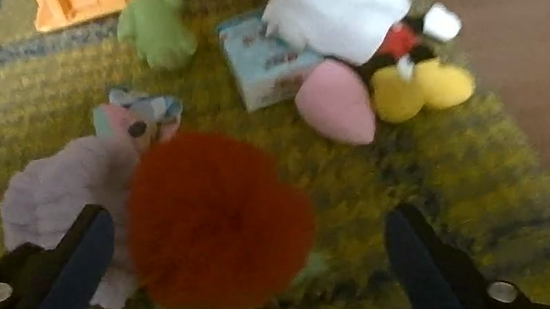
If pixels are streamed from the bottom row upward, does the tissue pack at x=263, y=64 arrive after the small pastel toy at x=139, y=117?
yes

With sorted(objs, key=lambda o: -o.x), would the lilac towel at x=63, y=197 appear after or before a detection at the image's centre column?
after

Suppose the green plush at x=156, y=34 was accidentally set down in the tissue pack at x=263, y=64's spot. To return it, should it go right or left in this view?
left

To swap the places of the small pastel toy at x=139, y=117 and the tissue pack at x=263, y=64, which way in the image must the tissue pack at x=263, y=64 move, right or left?
left

If the two objects were slid sideways until they lined up along the camera's line of sight, which would block the other from view, the tissue pack at x=263, y=64 or the fluffy red plush at x=219, y=226?
the fluffy red plush

Which is safer from a crop that removes the top part of the photo, the pink heart at x=339, y=100 or the green plush at x=156, y=34?
the pink heart

